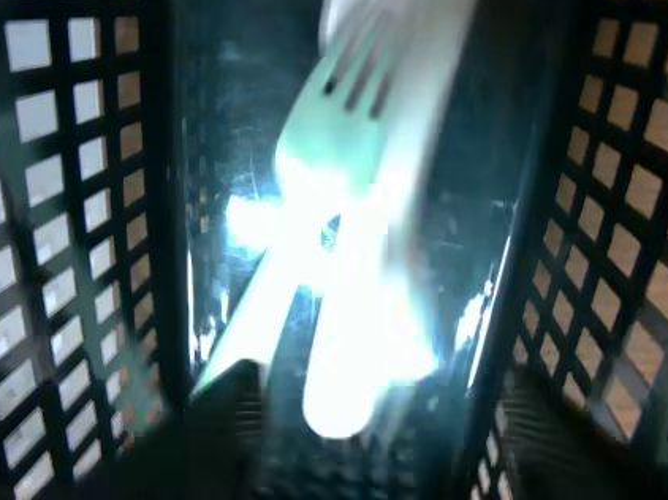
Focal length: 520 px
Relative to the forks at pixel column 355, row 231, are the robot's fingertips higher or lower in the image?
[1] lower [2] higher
[1]
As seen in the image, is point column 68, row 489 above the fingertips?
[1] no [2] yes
[1]
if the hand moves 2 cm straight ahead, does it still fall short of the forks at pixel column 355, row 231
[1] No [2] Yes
[2]
